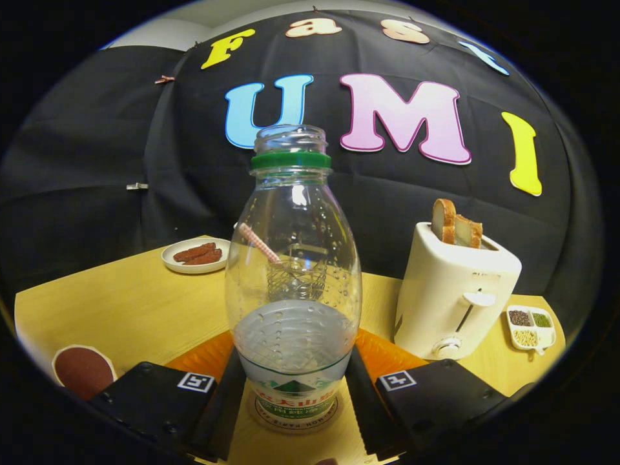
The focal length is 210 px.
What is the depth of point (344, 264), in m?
0.084
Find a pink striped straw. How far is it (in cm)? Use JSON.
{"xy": [243, 228], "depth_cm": 8.3}
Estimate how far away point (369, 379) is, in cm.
7.2
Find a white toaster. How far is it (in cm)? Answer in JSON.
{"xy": [459, 278], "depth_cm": 15.2}
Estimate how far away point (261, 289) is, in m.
0.079
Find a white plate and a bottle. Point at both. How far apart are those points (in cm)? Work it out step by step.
White plate: at (183, 268), depth ≈ 43.0 cm
Bottle: at (292, 267), depth ≈ 7.8 cm
Gap in the image plane ≈ 26.4 cm
Depth gap = 43.0 - 7.8 = 35.2 cm
Distance = √(gap in the image plane² + depth gap²) = √(26.4² + 35.2²) = 44.0 cm
